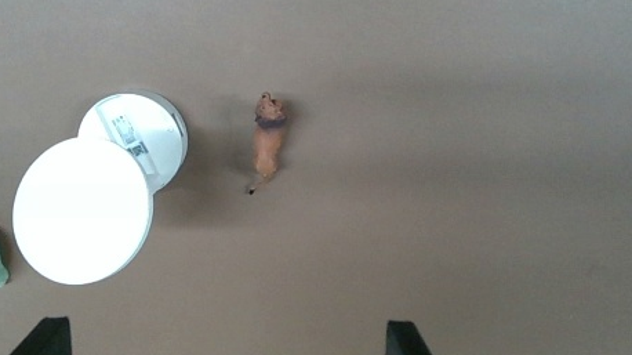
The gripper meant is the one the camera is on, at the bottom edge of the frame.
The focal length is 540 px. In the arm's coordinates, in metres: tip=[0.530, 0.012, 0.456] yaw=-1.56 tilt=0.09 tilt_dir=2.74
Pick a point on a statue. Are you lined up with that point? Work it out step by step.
Statue: pixel (267, 142)
Going straight down, the gripper lands at: (268, 142)
Offset right in the picture ≈ -0.001 m
Offset up in the picture ≈ 0.000 m
Picture right, in the arm's axes = (cos(yaw), sin(yaw)) = (cos(-1.56), sin(-1.56)) = (0.011, -1.000)
Picture up, in the arm's axes = (-sin(yaw), cos(yaw)) = (1.000, 0.011)
Move = offset right · picture right + offset up · picture up = -0.001 · (0.011, -1.000) + 0.000 · (1.000, 0.011) = (0.000, 0.001) m
Goal = tip + move = (0.530, 0.012) + (0.000, 0.001) = (0.530, 0.013) m
Distance to move = √(0.000² + 0.001²) = 0.001 m
Lined up (within 0.02 m)? 0.001 < 0.02, so yes
